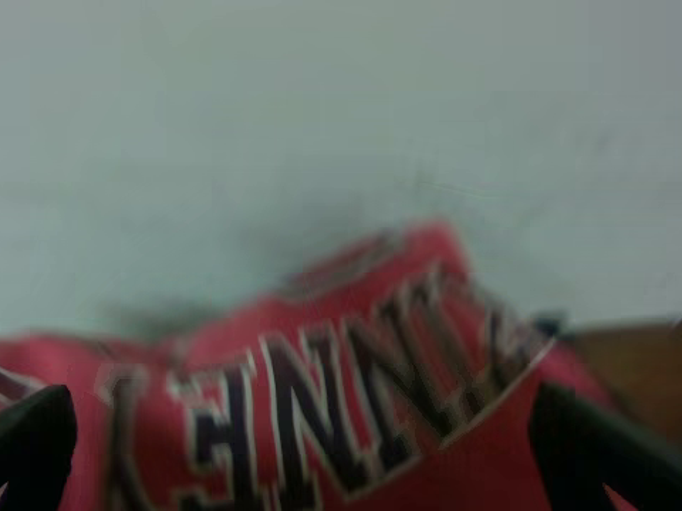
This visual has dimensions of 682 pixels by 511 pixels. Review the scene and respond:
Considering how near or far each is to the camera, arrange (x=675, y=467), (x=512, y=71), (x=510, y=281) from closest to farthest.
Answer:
(x=675, y=467), (x=512, y=71), (x=510, y=281)

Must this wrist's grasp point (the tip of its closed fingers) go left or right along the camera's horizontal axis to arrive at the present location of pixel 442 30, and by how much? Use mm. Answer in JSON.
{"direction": "right", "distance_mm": 50}

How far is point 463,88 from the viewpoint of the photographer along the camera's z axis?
0.21 meters

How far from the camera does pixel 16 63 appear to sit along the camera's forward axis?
16.3 centimetres

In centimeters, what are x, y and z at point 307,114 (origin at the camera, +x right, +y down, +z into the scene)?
(-1.5, -6.3, 20.4)

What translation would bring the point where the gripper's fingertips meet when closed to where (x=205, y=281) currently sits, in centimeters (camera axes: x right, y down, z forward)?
(-6.8, -1.9, 16.3)

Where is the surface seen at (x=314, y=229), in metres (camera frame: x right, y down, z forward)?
(-0.015, -0.014, 0.248)

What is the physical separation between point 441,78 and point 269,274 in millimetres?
135

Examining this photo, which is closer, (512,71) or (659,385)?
(512,71)

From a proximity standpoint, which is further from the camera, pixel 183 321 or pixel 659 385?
pixel 659 385

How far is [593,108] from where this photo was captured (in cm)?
23.5

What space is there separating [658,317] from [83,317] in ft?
1.37

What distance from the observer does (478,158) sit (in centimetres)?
24.1

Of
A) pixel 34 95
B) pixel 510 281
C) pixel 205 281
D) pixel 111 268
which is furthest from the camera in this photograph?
pixel 510 281

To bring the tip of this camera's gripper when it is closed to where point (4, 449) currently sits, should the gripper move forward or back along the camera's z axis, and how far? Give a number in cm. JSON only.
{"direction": "back", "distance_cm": 2.5}

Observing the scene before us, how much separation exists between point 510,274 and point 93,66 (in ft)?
0.86

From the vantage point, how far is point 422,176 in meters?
0.24

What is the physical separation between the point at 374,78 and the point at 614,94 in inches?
4.77

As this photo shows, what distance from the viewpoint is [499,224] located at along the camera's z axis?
27.5 cm

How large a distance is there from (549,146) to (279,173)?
139 millimetres

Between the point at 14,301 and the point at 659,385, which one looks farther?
the point at 659,385

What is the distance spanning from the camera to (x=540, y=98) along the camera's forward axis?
8.86 inches

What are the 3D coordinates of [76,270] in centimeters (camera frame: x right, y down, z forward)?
(-14.1, 0.8, 23.2)

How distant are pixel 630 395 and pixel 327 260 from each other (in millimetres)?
242

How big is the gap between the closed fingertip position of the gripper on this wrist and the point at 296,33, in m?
0.15

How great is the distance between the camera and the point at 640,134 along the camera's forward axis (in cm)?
25.2

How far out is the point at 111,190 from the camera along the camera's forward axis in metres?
0.21
